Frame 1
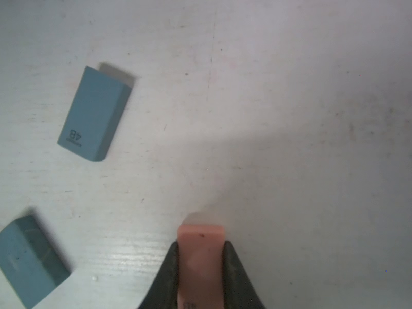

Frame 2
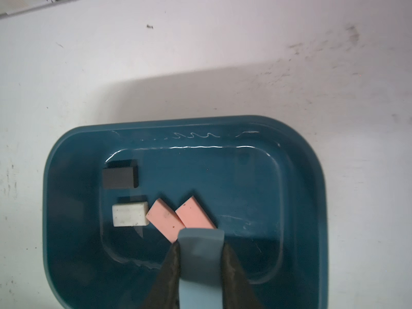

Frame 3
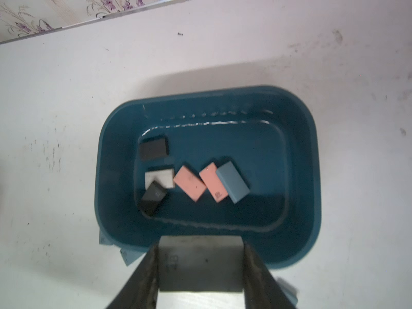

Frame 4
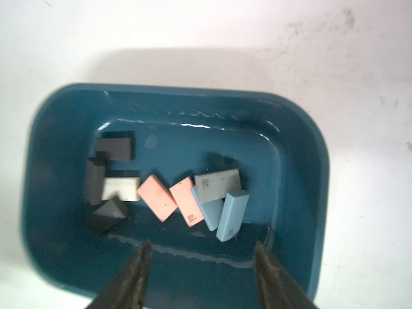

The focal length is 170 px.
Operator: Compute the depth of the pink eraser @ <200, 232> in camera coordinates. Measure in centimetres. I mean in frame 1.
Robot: 8.2cm
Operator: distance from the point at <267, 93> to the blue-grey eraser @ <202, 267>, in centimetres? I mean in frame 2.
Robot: 16.4cm
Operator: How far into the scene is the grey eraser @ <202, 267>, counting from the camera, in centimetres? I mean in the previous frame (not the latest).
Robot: 8.5cm
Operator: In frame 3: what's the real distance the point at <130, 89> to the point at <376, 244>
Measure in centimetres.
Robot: 38.4cm
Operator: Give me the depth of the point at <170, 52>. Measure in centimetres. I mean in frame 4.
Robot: 19.8cm
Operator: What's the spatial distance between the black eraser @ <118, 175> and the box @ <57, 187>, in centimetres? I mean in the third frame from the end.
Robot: 5.8cm
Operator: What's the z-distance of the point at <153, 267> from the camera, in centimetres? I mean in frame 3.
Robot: 7.8cm
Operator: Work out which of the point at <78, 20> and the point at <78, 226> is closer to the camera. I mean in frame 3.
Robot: the point at <78, 226>
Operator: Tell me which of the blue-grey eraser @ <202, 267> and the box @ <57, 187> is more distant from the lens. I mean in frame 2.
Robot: the box
